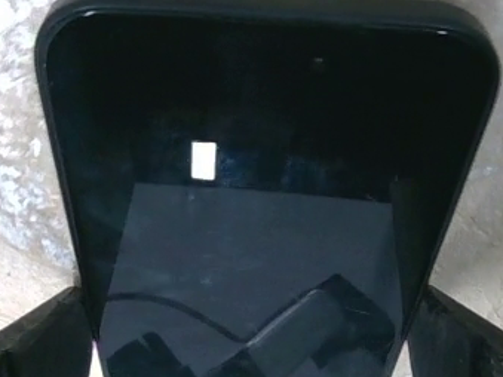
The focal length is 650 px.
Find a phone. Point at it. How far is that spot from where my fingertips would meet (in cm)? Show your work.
Where the fingertips would meet: at (249, 299), depth: about 15.0 cm
Phone: at (264, 115), depth: about 10.6 cm
Ahead = object depth - fingertip depth = 10.6 - 15.0 = -4.4 cm
Right of the fingertips: about 0.3 cm
Down from the fingertips: about -3.5 cm
Straight-line distance = sqrt(ahead^2 + right^2 + down^2) = sqrt((-4.4)^2 + 0.3^2 + (-3.5)^2) = 5.6 cm
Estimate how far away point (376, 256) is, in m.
0.13
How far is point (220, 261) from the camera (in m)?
0.13
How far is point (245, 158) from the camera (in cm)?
11.2
